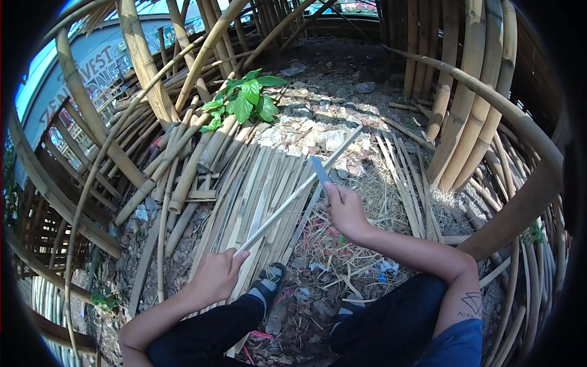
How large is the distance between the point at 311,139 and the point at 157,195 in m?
0.94

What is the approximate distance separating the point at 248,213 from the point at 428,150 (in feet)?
3.67

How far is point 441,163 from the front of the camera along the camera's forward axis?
652mm

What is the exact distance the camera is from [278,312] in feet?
1.98

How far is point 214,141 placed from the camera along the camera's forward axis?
3.198 ft

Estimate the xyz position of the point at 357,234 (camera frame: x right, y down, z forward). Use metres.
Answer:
(0.117, 0.081, 0.307)

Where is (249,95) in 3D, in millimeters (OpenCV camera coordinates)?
(-238, -533, 976)

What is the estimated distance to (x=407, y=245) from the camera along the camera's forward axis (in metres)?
0.26

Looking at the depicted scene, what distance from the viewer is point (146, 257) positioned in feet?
2.47

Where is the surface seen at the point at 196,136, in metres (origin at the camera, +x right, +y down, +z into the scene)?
(-0.607, -0.334, 1.069)

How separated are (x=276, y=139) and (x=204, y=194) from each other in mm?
564

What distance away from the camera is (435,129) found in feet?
3.00

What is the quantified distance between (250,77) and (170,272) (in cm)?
117.8

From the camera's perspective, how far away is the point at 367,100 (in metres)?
1.29

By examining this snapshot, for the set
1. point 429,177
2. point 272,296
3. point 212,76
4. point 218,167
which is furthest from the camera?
point 212,76

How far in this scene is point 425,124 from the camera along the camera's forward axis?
1.01 meters

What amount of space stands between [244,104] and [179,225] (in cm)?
77.4

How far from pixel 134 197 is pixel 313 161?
48.28 inches

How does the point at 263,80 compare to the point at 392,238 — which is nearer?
the point at 392,238

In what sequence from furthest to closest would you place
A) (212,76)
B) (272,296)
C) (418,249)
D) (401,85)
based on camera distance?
(212,76) → (401,85) → (272,296) → (418,249)

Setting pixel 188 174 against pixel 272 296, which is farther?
pixel 188 174

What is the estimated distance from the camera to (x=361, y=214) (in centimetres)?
32.1
